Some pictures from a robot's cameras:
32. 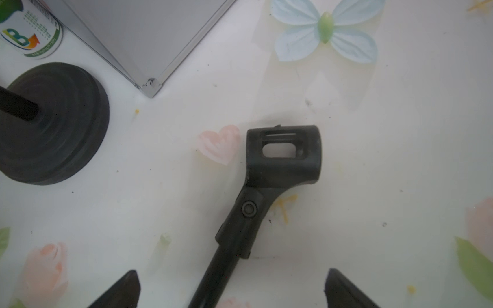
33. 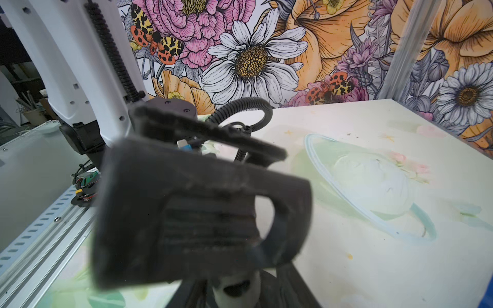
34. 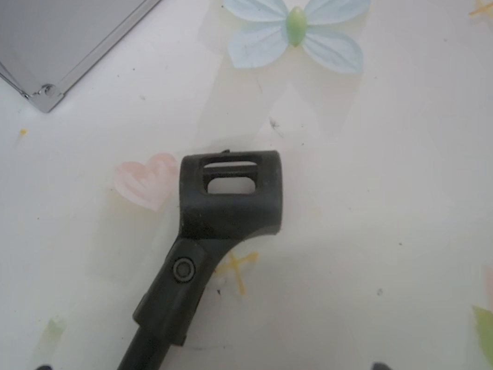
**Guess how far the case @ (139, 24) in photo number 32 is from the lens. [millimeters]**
144

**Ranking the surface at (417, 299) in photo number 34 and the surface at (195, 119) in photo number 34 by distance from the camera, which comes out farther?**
surface at (195, 119) in photo number 34

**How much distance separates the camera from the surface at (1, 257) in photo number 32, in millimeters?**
140

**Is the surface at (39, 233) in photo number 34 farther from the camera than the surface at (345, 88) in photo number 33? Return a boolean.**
false

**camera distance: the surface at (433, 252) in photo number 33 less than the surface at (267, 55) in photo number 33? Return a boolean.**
true

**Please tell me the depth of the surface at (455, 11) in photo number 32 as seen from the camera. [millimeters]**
183

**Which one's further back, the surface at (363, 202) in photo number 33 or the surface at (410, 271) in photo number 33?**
surface at (363, 202) in photo number 33

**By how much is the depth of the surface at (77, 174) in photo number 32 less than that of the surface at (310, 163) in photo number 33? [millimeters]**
204

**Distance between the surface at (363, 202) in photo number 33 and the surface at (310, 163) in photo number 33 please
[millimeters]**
114

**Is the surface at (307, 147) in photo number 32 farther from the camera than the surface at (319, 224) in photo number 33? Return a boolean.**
false

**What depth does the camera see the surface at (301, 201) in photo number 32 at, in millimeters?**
144

